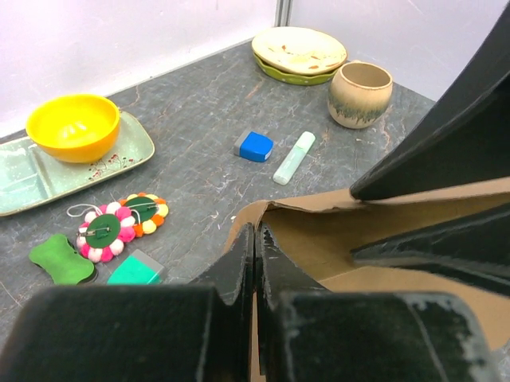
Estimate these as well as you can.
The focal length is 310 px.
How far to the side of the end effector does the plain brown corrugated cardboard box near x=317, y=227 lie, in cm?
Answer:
right by 3.1
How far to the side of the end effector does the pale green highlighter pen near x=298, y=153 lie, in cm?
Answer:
right by 6.1
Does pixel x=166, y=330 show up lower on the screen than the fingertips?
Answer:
yes
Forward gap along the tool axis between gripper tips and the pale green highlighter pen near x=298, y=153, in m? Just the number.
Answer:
0.269
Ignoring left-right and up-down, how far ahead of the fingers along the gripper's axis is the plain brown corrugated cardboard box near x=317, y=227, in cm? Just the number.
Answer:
0.6
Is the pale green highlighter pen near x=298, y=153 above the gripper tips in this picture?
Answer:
yes
